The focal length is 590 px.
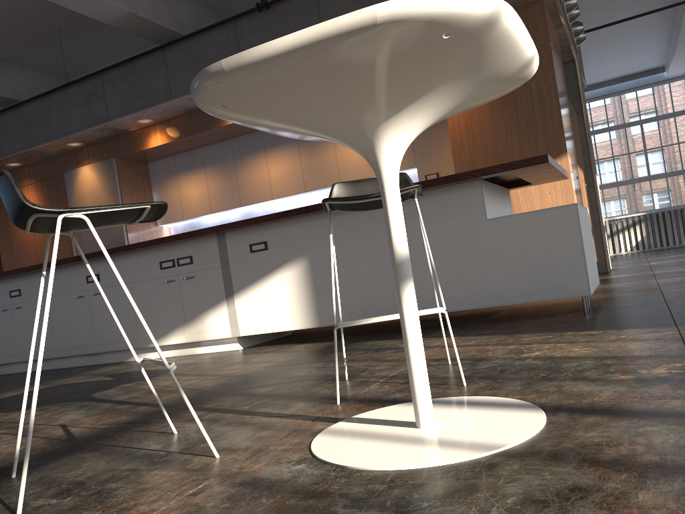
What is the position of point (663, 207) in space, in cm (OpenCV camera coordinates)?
(673, -143, 1345)

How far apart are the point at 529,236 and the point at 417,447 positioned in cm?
244

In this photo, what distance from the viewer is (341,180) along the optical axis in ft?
23.2

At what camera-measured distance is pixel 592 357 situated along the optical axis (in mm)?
2190

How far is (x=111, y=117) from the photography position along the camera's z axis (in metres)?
7.12

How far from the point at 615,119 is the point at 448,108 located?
13756 millimetres

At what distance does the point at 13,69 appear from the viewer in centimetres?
799

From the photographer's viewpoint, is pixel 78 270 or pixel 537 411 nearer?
pixel 537 411

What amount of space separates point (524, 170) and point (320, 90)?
2.53m

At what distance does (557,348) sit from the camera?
98.5 inches

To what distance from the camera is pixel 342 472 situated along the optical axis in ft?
4.35

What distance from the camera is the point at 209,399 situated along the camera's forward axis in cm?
255

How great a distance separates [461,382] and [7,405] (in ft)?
8.97

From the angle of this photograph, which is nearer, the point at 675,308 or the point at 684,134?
the point at 675,308

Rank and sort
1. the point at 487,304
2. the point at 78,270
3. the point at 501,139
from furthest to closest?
the point at 501,139 > the point at 78,270 > the point at 487,304

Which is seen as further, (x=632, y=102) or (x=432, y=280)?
(x=632, y=102)

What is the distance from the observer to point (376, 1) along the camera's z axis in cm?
565

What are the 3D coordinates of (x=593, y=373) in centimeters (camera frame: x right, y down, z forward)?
(74, 34, 193)

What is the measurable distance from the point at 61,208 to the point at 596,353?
6.14 feet

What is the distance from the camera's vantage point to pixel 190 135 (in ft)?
23.8

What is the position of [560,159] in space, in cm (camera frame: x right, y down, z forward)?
(179, -102, 550)

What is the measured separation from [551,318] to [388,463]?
2463 millimetres

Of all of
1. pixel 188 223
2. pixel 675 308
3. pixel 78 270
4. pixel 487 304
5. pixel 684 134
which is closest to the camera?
pixel 675 308
